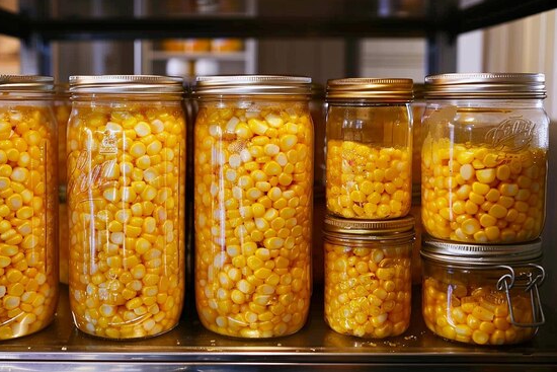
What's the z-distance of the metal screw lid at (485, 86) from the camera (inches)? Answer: approx. 26.4 in
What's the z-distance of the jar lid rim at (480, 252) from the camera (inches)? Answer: approx. 26.6 in
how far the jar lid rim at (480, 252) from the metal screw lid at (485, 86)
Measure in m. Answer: approx. 0.121 m
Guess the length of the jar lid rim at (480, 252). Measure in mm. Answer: approx. 89 mm
